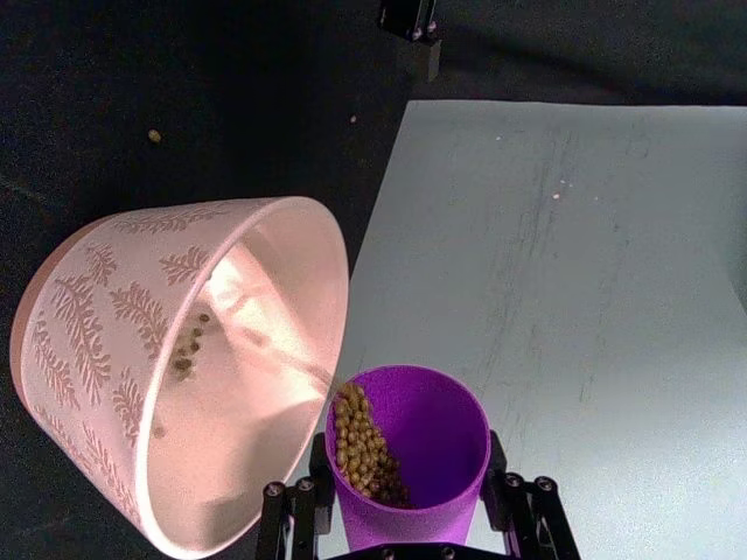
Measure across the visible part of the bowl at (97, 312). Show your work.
Real size ≈ 12.1 cm
Opposite edges: (76, 465), (330, 212)
Size in the image = √((330 − 76)² + (465 − 212)²) = 359 px
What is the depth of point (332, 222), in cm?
19.1
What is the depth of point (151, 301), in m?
0.125
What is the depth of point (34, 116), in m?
0.148
